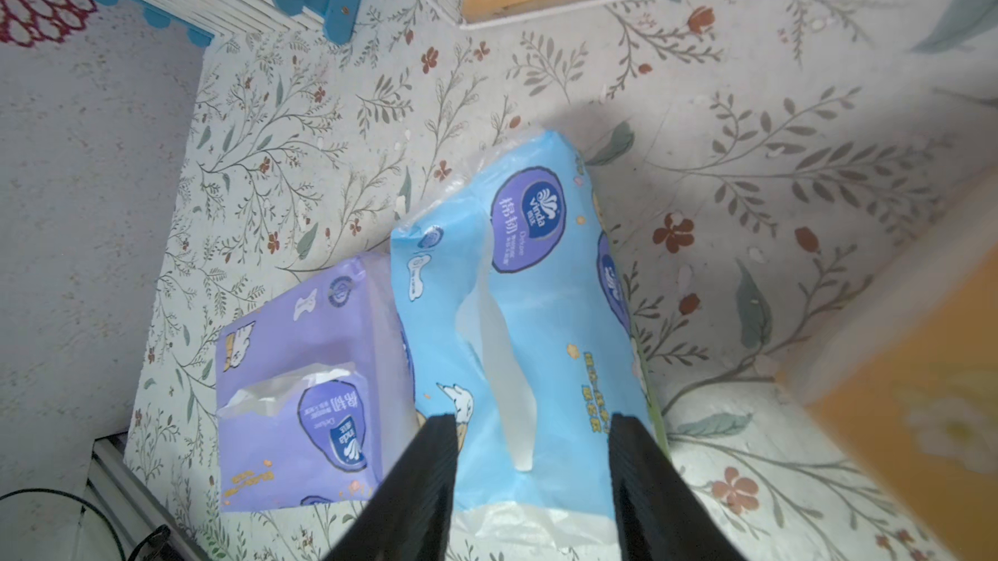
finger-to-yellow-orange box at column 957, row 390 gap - 95 mm
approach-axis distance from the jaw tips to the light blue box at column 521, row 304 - 58 mm
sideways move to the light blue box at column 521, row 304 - left by 5 mm
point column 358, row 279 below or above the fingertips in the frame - above
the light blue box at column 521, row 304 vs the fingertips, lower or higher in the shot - higher
